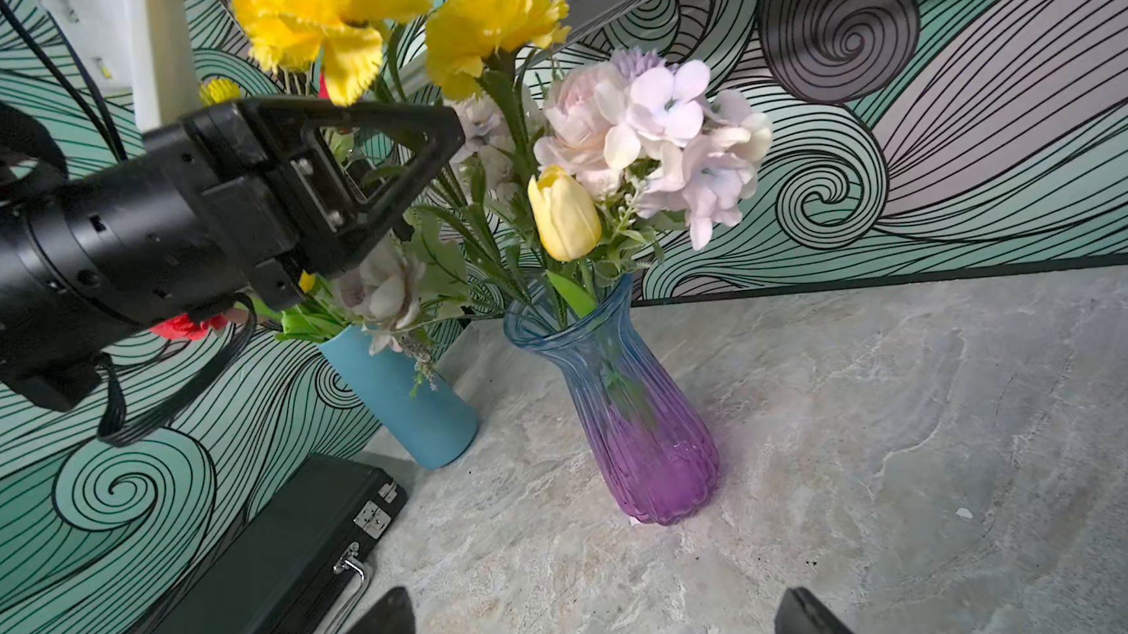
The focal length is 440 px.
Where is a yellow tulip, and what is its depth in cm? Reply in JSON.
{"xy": [564, 214], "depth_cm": 21.2}
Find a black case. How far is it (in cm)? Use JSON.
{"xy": [257, 586], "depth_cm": 49.6}
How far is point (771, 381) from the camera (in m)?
0.470
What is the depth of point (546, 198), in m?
0.207
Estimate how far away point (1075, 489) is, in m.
0.294
